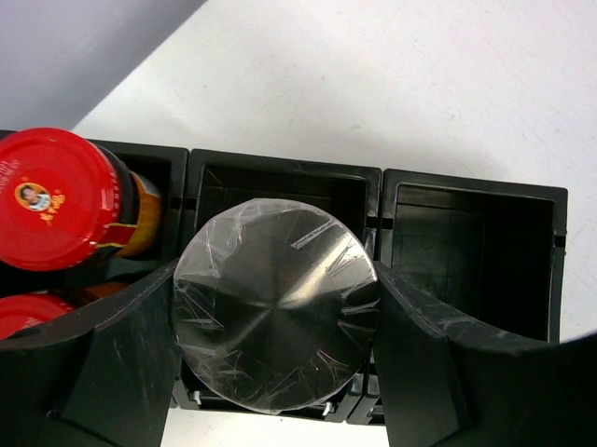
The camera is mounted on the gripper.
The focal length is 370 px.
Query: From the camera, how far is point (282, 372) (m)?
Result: 0.111m
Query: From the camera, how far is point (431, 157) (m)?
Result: 0.309m
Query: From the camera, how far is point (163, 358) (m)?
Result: 0.115m
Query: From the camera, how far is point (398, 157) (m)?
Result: 0.308m
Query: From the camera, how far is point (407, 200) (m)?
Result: 0.265m
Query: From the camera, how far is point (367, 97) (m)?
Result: 0.310m
